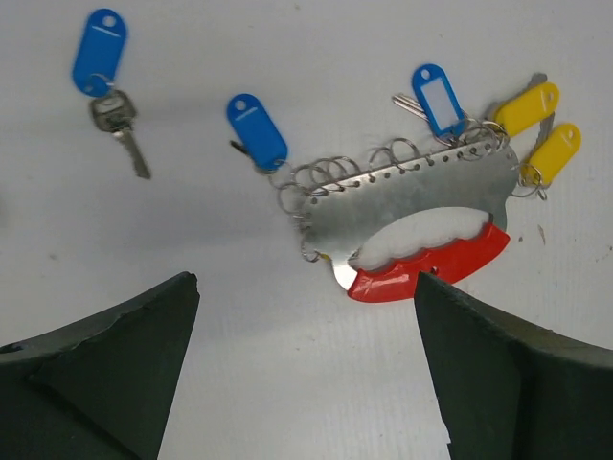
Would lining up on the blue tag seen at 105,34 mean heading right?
nope
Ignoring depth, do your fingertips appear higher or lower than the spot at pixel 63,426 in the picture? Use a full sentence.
In the picture, the fingertips appear higher than the spot at pixel 63,426.
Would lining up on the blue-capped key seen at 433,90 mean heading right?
yep
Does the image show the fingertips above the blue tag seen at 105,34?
Nope.
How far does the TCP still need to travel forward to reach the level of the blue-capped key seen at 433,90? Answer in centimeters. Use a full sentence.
The forward distance from the fingertips along the approach axis to the blue-capped key seen at 433,90 is 14.0 centimeters.
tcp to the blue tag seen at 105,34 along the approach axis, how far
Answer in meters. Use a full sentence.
The along-axis distance from the fingertips to the blue tag seen at 105,34 works out to 0.136 meters.
